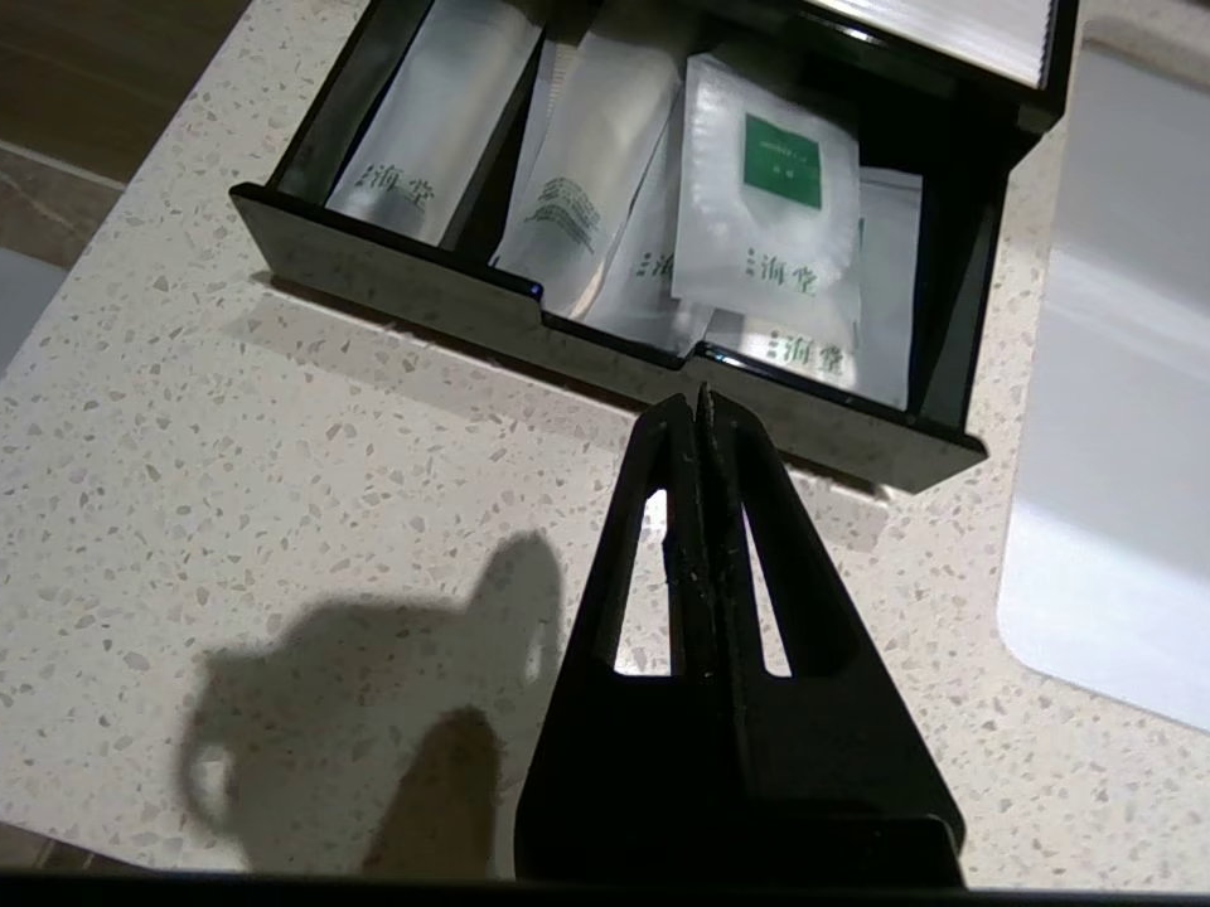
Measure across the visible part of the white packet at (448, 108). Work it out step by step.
True size ≈ 3.5 cm
Edges: (393, 82), (493, 130)
Size in the image = √((493 − 393)² + (130 − 82)²) = 111 px
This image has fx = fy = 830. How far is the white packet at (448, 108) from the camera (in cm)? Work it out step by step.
Distance from the camera = focal length × true size ÷ size in the image = 830 × 3.5 ÷ 111 = 26.2 cm
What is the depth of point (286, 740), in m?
0.223
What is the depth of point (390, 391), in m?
0.257
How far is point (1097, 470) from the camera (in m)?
0.460
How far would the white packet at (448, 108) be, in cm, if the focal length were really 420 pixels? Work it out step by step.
Distance from the camera = focal length × true size ÷ size in the image = 420 × 3.5 ÷ 111 = 13.2 cm
